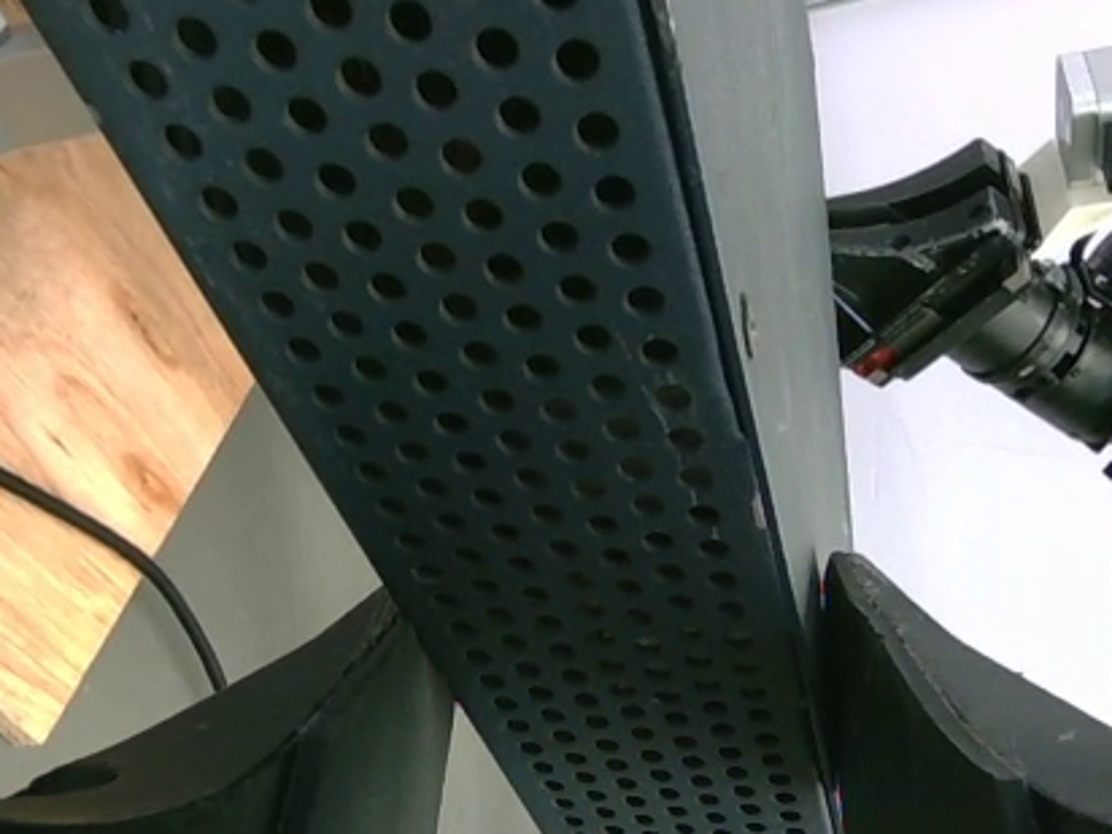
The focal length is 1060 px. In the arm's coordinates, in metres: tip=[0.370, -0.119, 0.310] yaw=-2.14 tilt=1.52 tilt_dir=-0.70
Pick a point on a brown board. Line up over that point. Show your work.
Brown board: pixel (6, 298)
Spot straight below the gripper: (635, 577)
Error right in the image ≈ 0.069 m (measured parallel to the ground, though from here the point appears left of the landing spot)
Error up in the image ≈ 0.185 m
Image right, in the arm's axes = (cos(yaw), sin(yaw)) = (cos(-2.14), sin(-2.14)) = (-0.539, -0.842)
Image up, in the arm's axes = (-sin(yaw), cos(yaw)) = (0.842, -0.539)
Move = error right × image right + error up × image up = 0.069 × (-0.539, -0.842) + 0.185 × (0.842, -0.539) = (0.119, -0.158) m
New position = tip + move = (0.370, -0.119) + (0.119, -0.158) = (0.489, -0.277) m
Length of the move = √(0.119² + (-0.158)²) = 0.198 m
Lined up already (within 0.02 m)? 0.198 ≥ 0.02, so no
